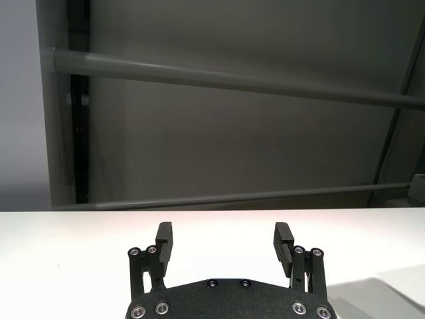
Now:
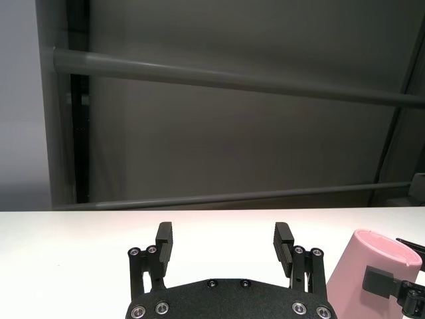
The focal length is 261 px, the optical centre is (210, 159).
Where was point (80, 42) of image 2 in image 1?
[80, 42]
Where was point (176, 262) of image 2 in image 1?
[176, 262]
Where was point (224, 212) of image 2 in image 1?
[224, 213]
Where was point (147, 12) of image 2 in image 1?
[147, 12]
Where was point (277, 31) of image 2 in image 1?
[277, 32]
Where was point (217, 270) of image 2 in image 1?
[217, 269]
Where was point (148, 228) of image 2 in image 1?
[148, 229]
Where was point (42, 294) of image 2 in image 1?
[41, 294]
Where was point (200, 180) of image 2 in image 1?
[199, 181]
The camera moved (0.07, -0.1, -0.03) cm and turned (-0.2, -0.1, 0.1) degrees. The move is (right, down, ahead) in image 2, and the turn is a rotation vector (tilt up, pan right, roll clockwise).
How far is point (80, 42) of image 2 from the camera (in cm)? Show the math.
Match in image 1: (80, 42)
Lens distortion: small
With the camera's turn undone = (80, 42) rotated by (0.2, 0.1, -0.1) degrees = (80, 41)
Shift in y = 41 − 42 = -1 px, too small to triangulate
Estimated depth ≈ 73.7 cm
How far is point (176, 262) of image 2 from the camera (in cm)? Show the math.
Match in image 1: (176, 262)
Lens distortion: small
With the camera's turn undone = (176, 262) rotated by (0.2, 0.1, -0.1) degrees = (177, 261)
Shift in x = 177 − 176 = 1 px, too small to triangulate
Estimated depth ≈ 32.6 cm
